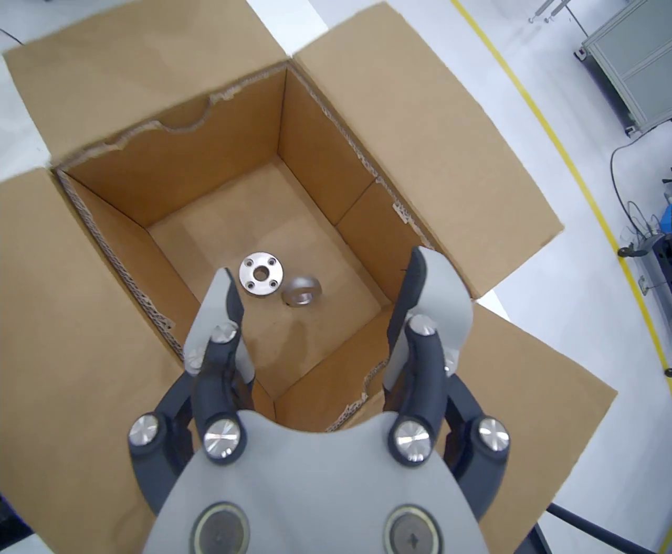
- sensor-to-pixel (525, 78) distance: 1541 mm
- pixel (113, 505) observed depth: 135 mm
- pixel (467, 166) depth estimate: 232 mm
